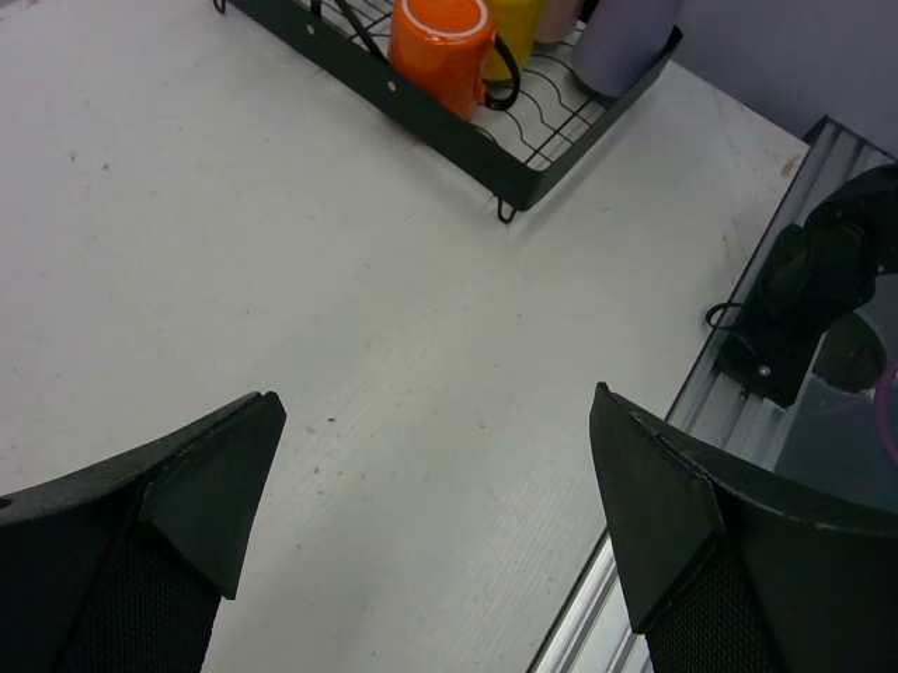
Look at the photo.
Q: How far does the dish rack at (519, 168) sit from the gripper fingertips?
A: 13.1 inches
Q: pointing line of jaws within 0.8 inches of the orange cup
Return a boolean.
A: false
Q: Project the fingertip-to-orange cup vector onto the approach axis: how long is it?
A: 14.8 inches
